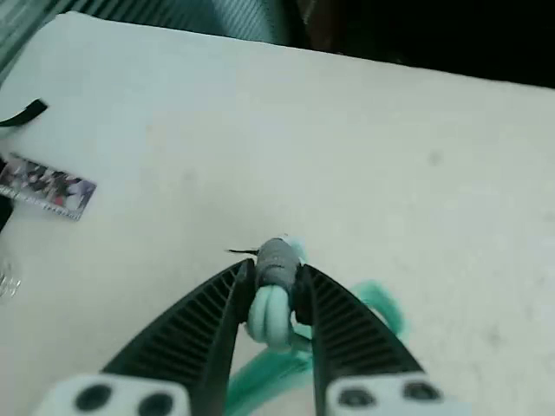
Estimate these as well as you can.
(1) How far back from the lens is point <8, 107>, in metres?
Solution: 0.564 m or so.
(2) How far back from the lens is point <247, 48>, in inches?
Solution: 20.4 in from the camera.
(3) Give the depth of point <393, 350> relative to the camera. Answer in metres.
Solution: It's about 0.091 m away.
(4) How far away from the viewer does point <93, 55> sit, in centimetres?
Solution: It's about 57.5 cm away.
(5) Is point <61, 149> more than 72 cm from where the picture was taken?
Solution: No.
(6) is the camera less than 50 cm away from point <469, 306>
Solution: Yes.
